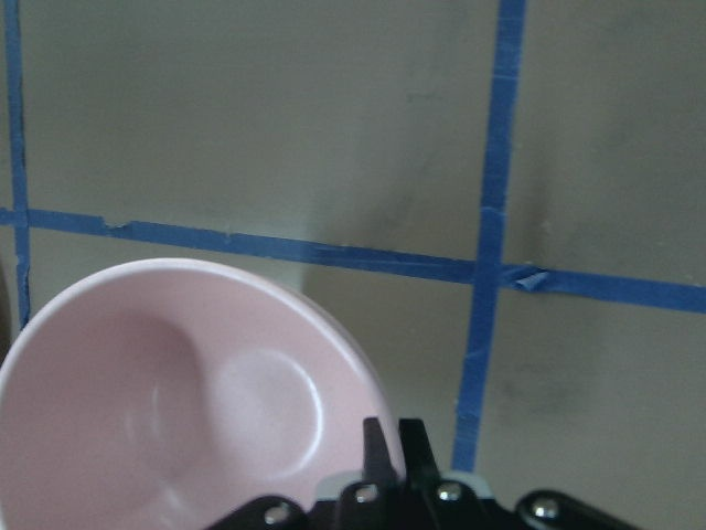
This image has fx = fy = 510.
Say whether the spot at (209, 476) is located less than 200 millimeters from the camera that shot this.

No.

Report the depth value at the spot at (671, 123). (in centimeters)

About 18.1 centimeters.

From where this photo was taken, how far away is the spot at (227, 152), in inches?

About 9.1 inches.

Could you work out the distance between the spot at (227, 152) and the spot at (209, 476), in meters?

About 0.157 meters.

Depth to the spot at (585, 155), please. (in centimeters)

About 19.1 centimeters.

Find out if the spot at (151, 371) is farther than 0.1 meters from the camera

Yes.

